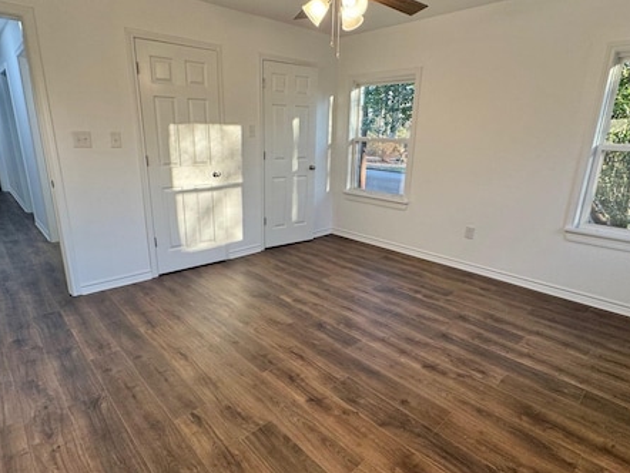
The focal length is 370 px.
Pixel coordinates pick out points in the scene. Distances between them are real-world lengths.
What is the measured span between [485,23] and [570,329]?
2569mm

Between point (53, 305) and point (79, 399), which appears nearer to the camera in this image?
point (79, 399)

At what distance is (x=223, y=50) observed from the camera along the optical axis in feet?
11.1

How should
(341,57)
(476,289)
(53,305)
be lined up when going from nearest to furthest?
(53,305)
(476,289)
(341,57)

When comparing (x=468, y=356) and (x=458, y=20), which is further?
(x=458, y=20)

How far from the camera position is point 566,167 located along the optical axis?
300 centimetres

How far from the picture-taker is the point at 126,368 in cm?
209

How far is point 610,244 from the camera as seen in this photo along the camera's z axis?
9.47 ft

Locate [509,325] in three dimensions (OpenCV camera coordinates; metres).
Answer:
(1.40, 0.65, 2.70)

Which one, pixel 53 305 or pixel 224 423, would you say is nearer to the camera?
pixel 224 423

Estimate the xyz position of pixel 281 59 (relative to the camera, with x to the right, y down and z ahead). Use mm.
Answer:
(-353, -1845, 3852)

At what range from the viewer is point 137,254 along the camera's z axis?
10.7 ft

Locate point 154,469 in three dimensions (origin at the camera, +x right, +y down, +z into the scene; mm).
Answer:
(-655, 951, 1482)

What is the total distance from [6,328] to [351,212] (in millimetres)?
3529

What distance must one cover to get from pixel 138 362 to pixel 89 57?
2.23 m

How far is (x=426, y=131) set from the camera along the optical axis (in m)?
3.77

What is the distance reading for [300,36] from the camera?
3943 mm

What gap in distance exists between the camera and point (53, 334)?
7.91ft

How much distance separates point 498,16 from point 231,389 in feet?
11.5

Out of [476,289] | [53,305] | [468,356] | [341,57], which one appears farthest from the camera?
[341,57]

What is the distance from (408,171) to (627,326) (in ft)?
7.35

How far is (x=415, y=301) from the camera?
3038 millimetres

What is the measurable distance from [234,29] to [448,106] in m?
2.14
